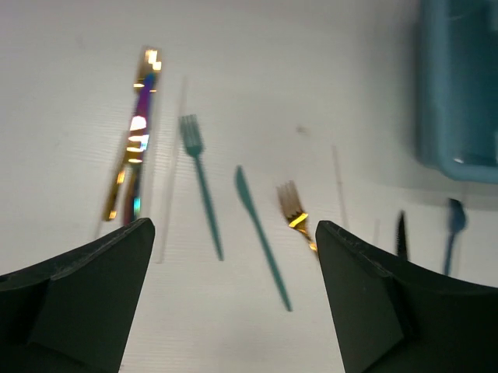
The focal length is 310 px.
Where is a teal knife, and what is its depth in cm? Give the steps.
Pixel: (260, 232)
Edges: (235, 169), (287, 310)
Apparent span = sqrt((287 - 235)^2 + (310 - 169)^2) = 150 px
Physical span: about 18.6 cm
Distance from the camera = focal length * physical span / apparent span = 310 * 18.6 / 150 = 38.4 cm
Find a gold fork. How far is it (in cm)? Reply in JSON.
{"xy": [294, 210], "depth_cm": 38.5}
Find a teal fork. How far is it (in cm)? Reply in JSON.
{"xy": [202, 182], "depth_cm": 37.0}
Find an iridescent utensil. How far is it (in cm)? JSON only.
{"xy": [138, 131], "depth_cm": 36.2}
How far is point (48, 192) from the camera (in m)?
0.336
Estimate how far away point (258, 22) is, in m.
0.409
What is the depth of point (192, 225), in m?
0.362
